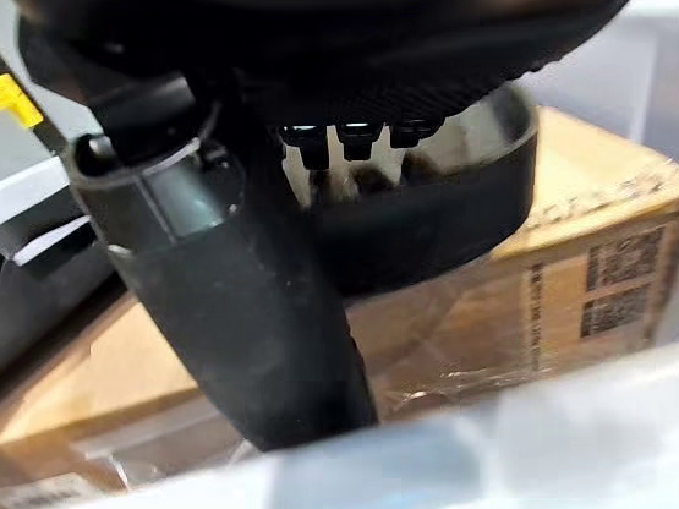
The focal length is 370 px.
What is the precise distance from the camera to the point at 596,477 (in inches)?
3.69

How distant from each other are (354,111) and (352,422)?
0.08 meters

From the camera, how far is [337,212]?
0.09 meters

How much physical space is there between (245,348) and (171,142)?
1.51 inches

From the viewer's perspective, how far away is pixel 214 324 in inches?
2.59

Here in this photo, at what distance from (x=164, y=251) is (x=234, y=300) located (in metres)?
0.01

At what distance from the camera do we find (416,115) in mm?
71

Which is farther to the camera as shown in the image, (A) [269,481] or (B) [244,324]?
(A) [269,481]

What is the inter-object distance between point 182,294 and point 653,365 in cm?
10.4

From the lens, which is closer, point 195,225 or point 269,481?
point 195,225

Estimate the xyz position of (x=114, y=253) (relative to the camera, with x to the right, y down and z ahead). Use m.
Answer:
(-0.037, 0.000, 0.059)

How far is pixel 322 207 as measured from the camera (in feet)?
0.30

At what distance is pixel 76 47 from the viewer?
5.1 centimetres

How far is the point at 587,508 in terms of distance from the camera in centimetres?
9.2

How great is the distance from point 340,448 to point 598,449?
6.2 centimetres

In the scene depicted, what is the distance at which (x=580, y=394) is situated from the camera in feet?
0.29

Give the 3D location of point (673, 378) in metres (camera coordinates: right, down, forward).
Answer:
(0.074, 0.028, 0.085)

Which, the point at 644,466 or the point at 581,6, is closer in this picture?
the point at 581,6

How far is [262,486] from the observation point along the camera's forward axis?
96mm

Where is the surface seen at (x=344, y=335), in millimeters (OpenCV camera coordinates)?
(1, 18, 82)
